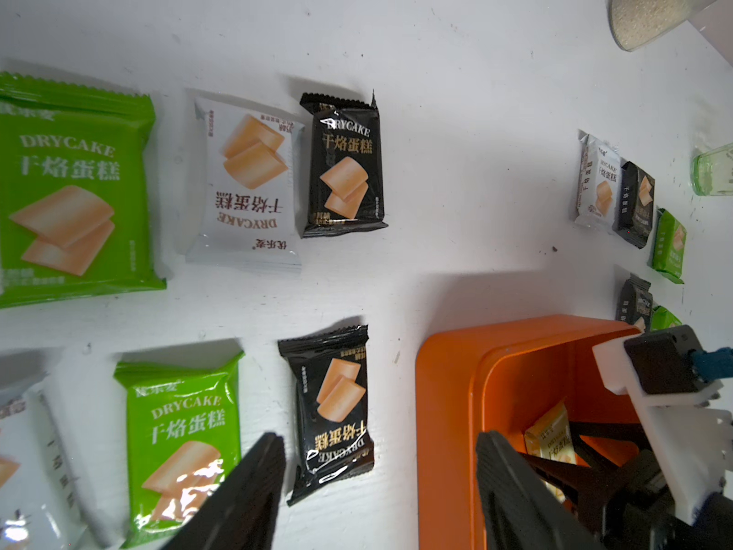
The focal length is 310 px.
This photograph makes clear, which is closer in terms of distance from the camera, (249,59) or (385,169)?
(249,59)

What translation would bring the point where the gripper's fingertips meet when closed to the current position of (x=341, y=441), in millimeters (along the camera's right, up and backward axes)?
(-19, -39, -80)

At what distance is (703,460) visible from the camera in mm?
158

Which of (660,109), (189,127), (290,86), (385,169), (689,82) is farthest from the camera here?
(689,82)

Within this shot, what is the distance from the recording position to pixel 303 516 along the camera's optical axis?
18.4 centimetres

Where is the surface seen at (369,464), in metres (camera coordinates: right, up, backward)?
(0.002, -0.110, -0.193)

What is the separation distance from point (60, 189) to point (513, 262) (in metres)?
0.279

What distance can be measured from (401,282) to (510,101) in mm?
180

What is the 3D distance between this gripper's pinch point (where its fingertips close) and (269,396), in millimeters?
100

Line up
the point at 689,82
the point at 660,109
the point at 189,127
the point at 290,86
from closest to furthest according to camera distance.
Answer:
the point at 189,127 → the point at 290,86 → the point at 660,109 → the point at 689,82

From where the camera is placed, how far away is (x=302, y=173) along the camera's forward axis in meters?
0.180

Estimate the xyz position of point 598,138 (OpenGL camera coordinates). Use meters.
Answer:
(0.248, 0.136, -0.312)

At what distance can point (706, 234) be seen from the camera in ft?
1.424

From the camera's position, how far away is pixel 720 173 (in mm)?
386

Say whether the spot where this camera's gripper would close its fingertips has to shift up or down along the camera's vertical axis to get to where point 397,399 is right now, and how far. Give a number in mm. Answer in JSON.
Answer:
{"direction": "down", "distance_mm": 30}

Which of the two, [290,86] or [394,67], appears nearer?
[290,86]

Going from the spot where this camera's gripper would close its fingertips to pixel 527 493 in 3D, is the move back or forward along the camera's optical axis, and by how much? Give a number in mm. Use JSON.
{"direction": "back", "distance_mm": 29}

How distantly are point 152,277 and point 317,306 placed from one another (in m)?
0.081

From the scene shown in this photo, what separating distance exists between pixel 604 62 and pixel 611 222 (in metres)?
0.167

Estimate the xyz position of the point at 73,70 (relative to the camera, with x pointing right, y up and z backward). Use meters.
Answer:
(-0.128, 0.084, -0.140)

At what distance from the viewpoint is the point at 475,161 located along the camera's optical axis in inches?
9.39

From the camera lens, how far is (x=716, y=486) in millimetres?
157

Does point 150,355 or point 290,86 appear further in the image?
point 290,86

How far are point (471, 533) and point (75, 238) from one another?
0.745ft

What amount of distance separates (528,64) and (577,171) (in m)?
0.108

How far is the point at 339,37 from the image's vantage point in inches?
7.52

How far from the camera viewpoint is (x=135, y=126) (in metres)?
0.139
